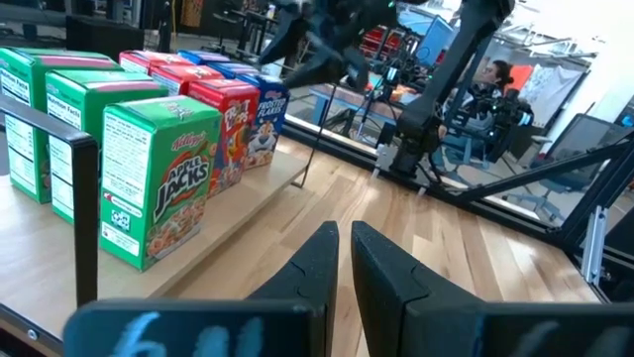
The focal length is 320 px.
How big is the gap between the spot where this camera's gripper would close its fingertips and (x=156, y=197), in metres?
0.168

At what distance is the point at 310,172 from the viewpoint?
634 millimetres

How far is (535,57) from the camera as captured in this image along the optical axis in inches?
153.42

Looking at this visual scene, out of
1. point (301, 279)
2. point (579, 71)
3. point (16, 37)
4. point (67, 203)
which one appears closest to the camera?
point (301, 279)

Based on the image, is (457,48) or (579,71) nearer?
(457,48)

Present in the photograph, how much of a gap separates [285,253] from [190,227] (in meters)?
0.136

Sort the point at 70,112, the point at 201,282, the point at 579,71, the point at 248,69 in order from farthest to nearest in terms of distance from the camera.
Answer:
the point at 579,71 → the point at 248,69 → the point at 201,282 → the point at 70,112

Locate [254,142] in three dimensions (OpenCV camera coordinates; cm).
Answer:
(-8.3, -5.0, 40.7)

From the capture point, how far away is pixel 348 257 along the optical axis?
424 millimetres

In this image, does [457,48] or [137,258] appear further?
[457,48]

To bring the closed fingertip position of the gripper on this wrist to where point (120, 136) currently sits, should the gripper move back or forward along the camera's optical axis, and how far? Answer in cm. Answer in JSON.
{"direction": "forward", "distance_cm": 9.5}

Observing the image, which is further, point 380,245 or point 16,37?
point 16,37

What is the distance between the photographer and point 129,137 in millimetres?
203

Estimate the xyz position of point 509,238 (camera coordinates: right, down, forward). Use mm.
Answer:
(382, 114, 640)

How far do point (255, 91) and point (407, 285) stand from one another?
0.333 m

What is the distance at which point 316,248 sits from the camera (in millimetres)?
82

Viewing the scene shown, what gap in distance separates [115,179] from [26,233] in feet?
0.322

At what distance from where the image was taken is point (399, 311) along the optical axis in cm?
6.2

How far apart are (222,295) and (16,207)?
0.610ft

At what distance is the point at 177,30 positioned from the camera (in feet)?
15.760

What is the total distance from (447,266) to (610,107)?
4767 mm

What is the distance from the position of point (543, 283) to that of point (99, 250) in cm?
61.3

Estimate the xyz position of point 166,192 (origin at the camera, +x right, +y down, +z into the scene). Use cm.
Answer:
(-11.1, 0.8, 23.3)

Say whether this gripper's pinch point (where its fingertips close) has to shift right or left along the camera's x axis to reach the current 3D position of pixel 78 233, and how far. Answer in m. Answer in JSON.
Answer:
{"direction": "left", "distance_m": 0.121}

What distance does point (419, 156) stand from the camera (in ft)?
2.298

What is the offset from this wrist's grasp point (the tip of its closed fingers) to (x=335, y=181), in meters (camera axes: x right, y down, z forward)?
(0.021, -0.018, 0.516)

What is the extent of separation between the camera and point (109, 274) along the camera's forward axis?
235mm
